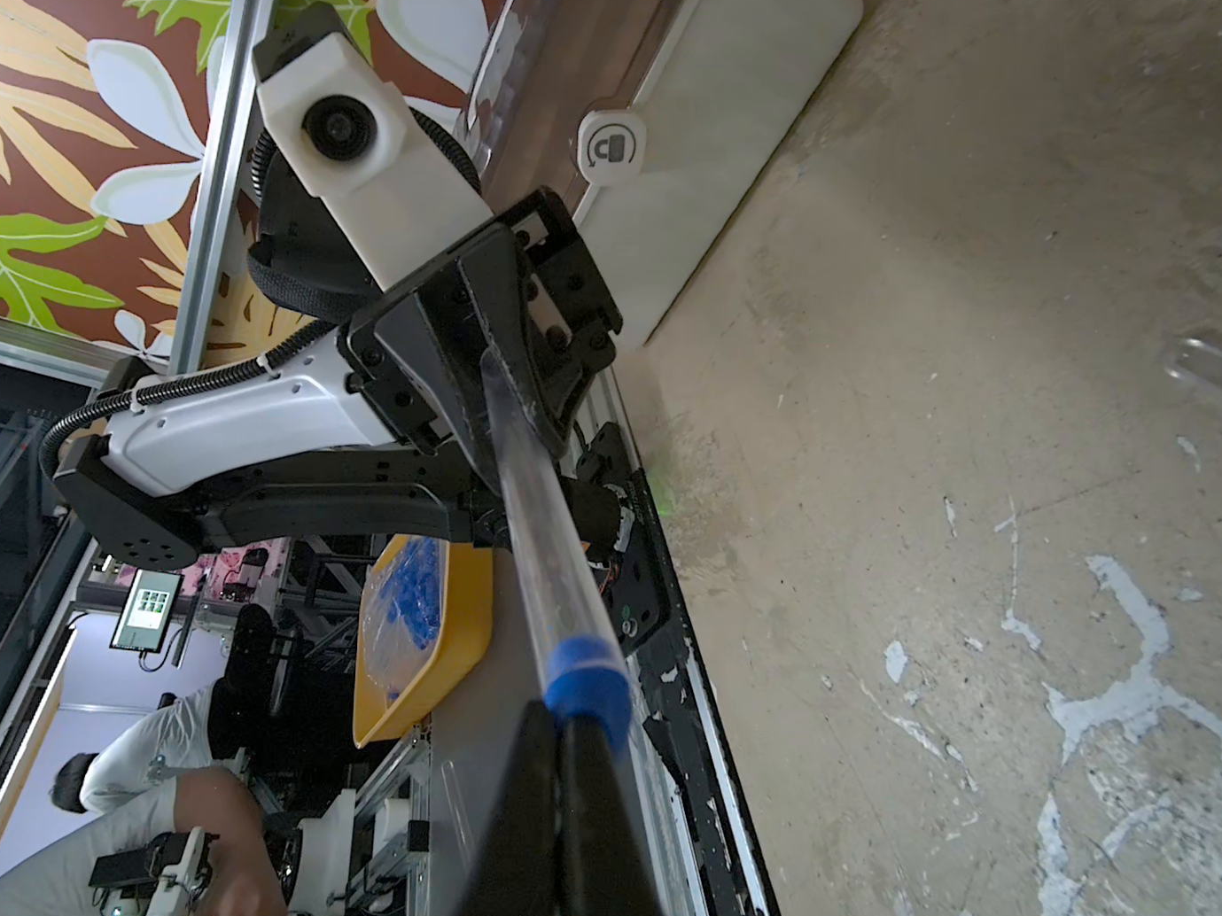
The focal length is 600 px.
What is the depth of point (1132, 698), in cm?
21.7
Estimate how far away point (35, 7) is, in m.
0.486
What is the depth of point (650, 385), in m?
0.558
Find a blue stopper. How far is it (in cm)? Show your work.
Position in the image: (587, 674)
Edge pixels: (545, 688), (632, 699)
Span in the image = sqrt((632 - 545)^2 + (699 - 688)^2) = 88 px
True span: about 1.3 cm
Distance from the camera = focal length * true span / span in the image = 600 * 1.3 / 88 = 8.9 cm
